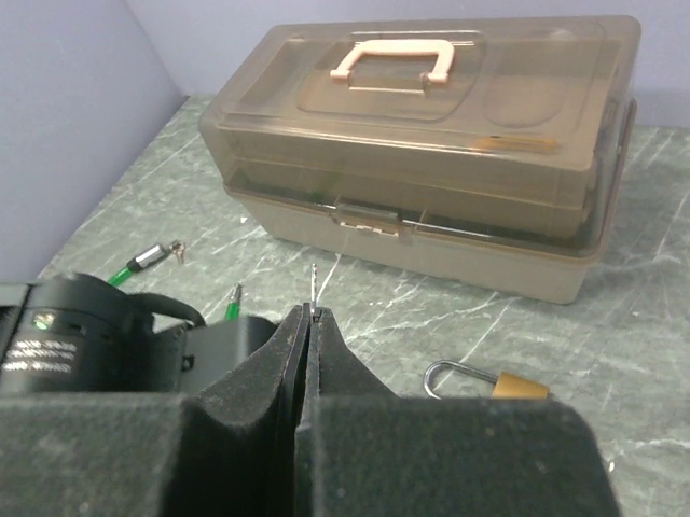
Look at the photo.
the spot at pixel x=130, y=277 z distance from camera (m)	0.702
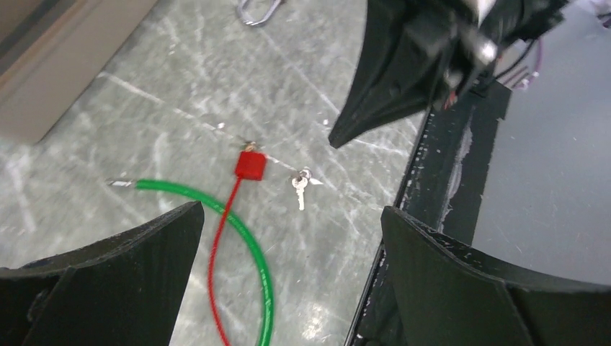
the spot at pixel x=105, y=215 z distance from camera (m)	0.346
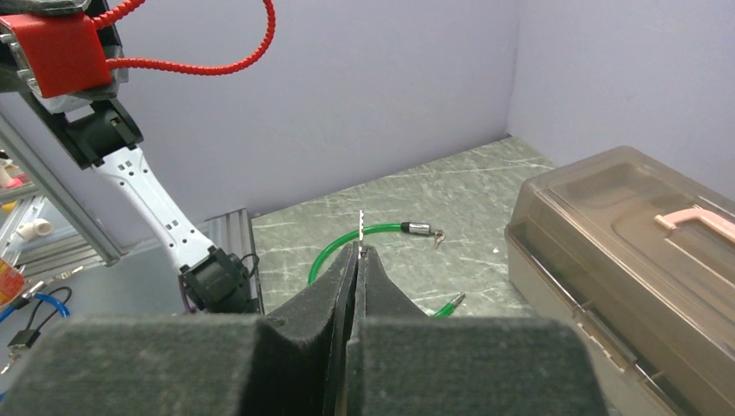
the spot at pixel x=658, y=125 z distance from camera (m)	0.617
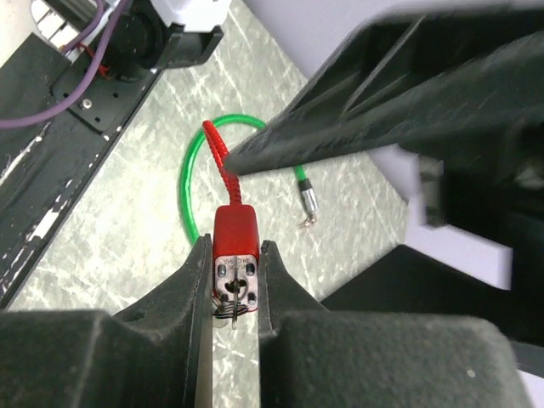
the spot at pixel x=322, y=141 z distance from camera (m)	0.111
